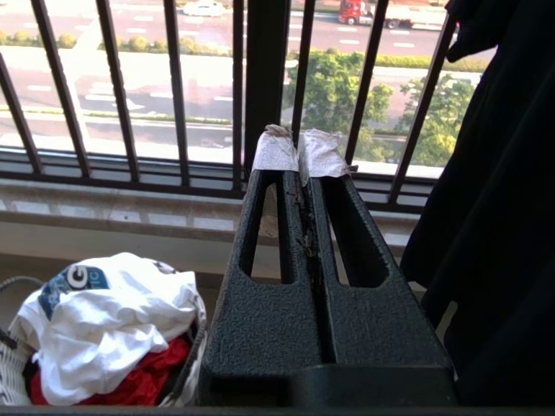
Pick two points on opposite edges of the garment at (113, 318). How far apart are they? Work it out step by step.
Actual size: about 22.0 cm
Edges: (94, 259), (130, 372)
Size in the image = sqrt((130 - 94)^2 + (372 - 259)^2) = 119 px
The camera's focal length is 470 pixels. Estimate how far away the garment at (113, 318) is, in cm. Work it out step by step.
Distance = focal length * actual size / size in the image = 470 * 22.0 / 119 = 86.9 cm
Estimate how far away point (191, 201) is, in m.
1.23
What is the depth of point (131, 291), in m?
0.88
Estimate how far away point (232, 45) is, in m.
0.97
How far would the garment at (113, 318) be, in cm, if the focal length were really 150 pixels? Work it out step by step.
Distance = focal length * actual size / size in the image = 150 * 22.0 / 119 = 27.7 cm
